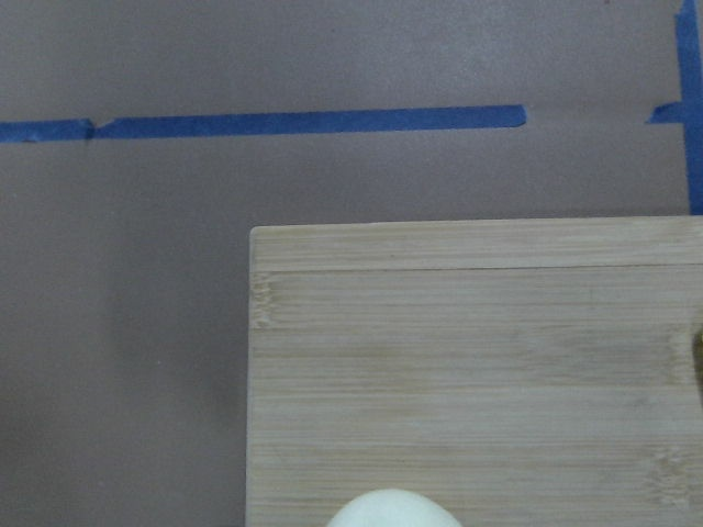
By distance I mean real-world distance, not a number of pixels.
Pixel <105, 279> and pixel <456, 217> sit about 158 mm from each other.
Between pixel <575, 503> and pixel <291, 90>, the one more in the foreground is pixel <575, 503>.
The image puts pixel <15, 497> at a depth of 220 mm.
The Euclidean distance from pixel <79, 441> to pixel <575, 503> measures 206 mm.
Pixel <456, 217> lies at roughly 222 mm from the camera.
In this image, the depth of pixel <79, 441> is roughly 221 mm.
